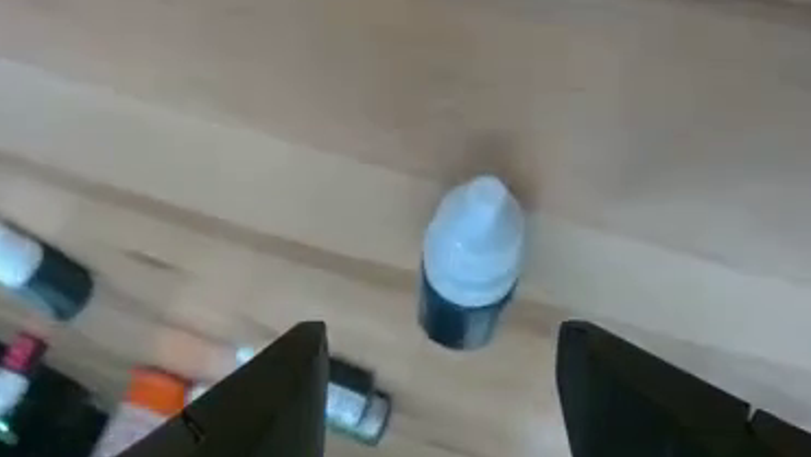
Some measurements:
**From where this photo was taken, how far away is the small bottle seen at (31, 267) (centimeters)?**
23.7

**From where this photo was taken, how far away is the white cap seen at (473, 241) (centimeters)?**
11.7

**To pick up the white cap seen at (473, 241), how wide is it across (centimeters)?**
1.6

